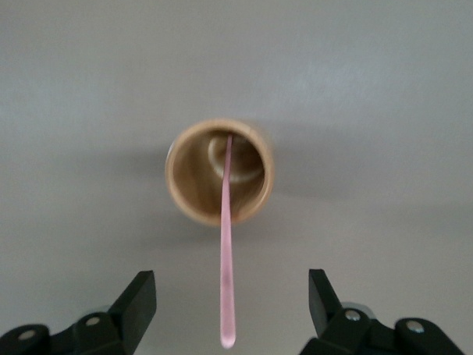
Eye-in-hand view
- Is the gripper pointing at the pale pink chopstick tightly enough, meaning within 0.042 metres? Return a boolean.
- True
